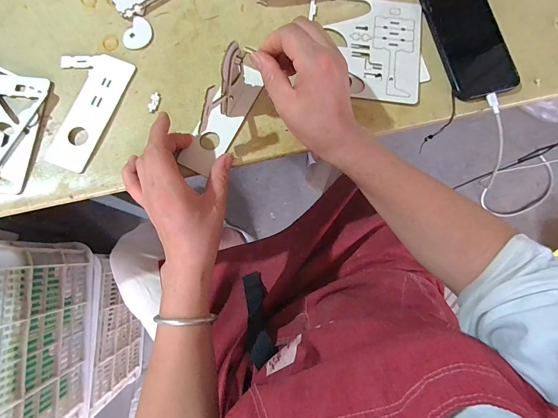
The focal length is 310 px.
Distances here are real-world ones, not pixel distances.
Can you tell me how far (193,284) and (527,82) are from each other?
0.466 meters

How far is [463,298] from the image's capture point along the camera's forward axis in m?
0.319

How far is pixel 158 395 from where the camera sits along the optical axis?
30.5cm

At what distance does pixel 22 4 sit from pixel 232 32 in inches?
10.88

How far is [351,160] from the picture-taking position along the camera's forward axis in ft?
0.985

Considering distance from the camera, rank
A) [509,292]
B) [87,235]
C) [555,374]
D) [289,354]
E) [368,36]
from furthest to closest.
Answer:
[87,235] → [368,36] → [289,354] → [509,292] → [555,374]

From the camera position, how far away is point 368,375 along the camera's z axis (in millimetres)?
247

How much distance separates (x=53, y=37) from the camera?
0.377m

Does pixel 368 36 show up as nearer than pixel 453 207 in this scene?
No

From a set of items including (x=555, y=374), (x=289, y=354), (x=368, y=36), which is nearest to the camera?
(x=555, y=374)

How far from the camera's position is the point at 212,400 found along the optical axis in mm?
320

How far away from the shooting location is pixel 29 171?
1.123 ft

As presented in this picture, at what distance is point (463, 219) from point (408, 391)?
0.547 feet

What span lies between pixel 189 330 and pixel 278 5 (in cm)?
41.0

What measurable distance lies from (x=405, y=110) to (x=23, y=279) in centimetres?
67.0

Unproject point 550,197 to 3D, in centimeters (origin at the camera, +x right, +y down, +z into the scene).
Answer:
(98.2, -4.2, 114.7)

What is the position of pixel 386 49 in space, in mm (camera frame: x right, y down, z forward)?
(134, -200, 388)

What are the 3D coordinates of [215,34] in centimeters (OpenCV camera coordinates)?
(-8.2, -22.3, 38.8)

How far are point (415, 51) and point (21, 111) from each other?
0.482 metres

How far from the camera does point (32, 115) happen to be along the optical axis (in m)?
0.352

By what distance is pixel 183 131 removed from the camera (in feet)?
1.184

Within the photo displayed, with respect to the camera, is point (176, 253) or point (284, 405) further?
point (176, 253)

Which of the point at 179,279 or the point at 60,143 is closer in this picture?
the point at 179,279
